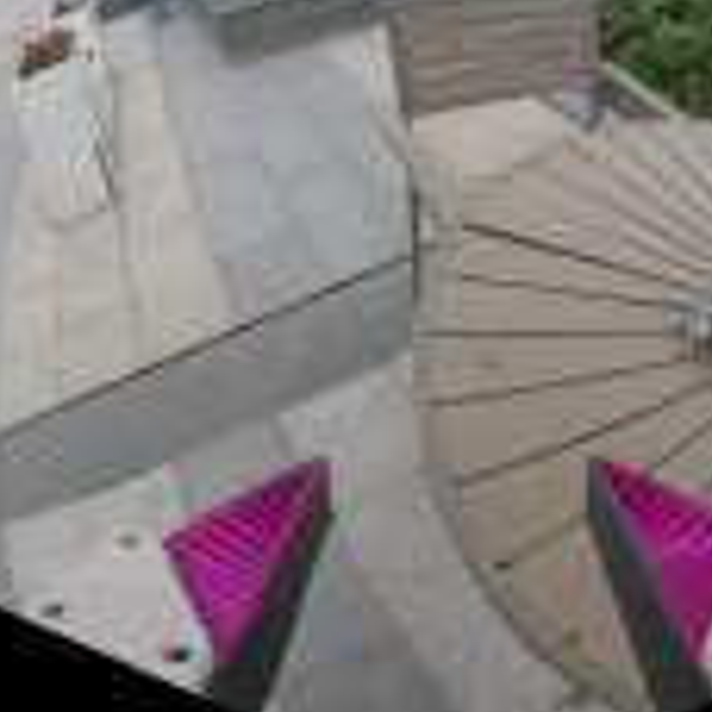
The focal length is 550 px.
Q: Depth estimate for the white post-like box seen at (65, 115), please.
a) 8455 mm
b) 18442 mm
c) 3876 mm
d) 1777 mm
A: d
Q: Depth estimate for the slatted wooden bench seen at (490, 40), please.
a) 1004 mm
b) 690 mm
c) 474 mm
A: a
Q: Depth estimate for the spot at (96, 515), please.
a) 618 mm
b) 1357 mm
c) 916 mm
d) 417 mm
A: b
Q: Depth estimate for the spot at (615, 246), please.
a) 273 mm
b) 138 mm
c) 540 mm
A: c
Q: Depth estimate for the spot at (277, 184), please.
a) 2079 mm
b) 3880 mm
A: a
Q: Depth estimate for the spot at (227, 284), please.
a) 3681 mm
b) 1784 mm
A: b
